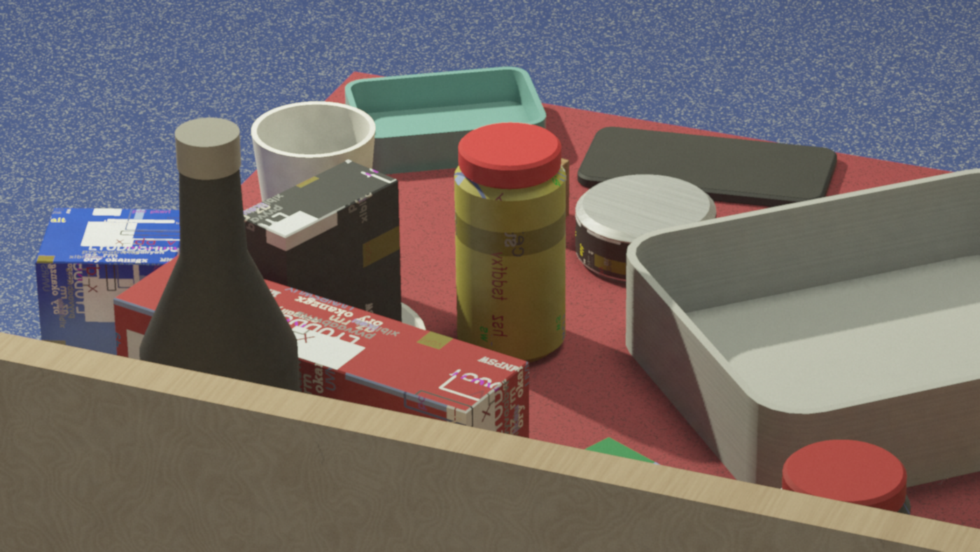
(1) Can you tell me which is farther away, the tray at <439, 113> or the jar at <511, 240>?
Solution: the tray
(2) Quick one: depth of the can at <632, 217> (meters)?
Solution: approximately 2.14 meters
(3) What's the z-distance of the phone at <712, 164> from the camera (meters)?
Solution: approximately 2.26 meters
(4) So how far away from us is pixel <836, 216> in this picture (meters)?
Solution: approximately 2.12 meters
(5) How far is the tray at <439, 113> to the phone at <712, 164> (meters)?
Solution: approximately 0.19 meters
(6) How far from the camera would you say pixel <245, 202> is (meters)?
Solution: approximately 2.24 meters
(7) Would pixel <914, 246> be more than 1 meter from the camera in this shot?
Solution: yes
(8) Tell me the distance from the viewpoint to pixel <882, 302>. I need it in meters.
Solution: approximately 2.12 meters
